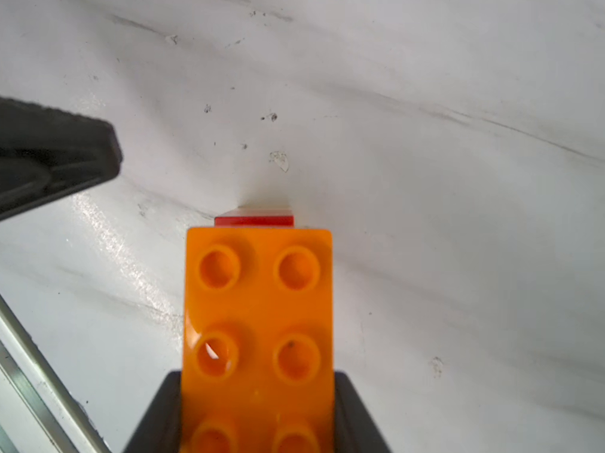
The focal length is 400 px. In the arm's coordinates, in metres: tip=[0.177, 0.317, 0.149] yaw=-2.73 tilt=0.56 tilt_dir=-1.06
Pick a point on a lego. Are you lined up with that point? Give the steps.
Lego: at (258, 452)
Spot straight below the gripper: (257, 403)
Error right in the image: about 0.002 m
Error up in the image: about 0.000 m
Image right, in the arm's axes = (cos(yaw), sin(yaw)) = (cos(-2.73), sin(-2.73)) = (-0.916, -0.400)
Image up, in the arm's axes = (-sin(yaw), cos(yaw)) = (0.400, -0.916)
Move = error right * image right + error up * image up = 0.002 * (-0.916, -0.400) + 0.000 * (0.400, -0.916) = (-0.002, -0.001) m
New position = tip + move = (0.177, 0.317) + (-0.002, -0.001) = (0.175, 0.316) m
Length of the move = sqrt((-0.002)^2 + (-0.001)^2) = 0.002 m
Lined up (within 0.02 m)? 0.002 < 0.02, so yes
